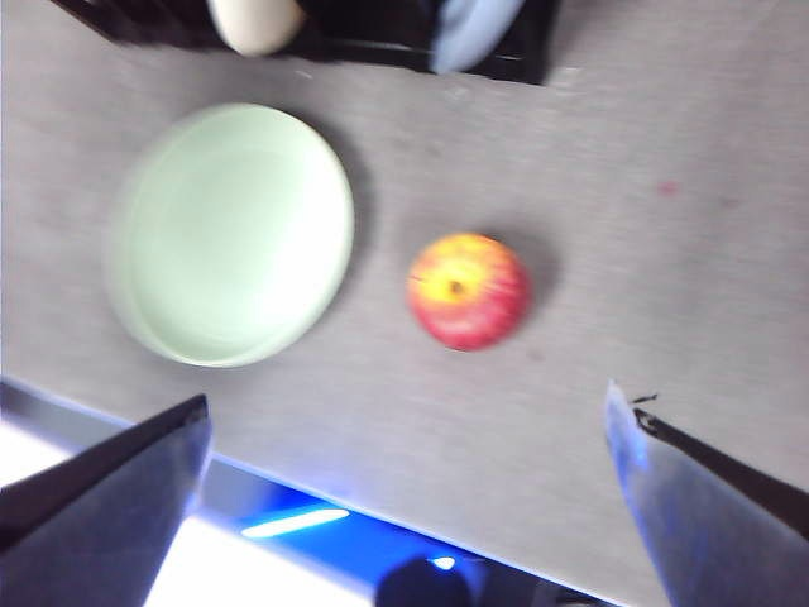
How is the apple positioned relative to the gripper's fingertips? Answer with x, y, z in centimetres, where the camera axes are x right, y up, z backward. [3.1, 3.8, -19.4]
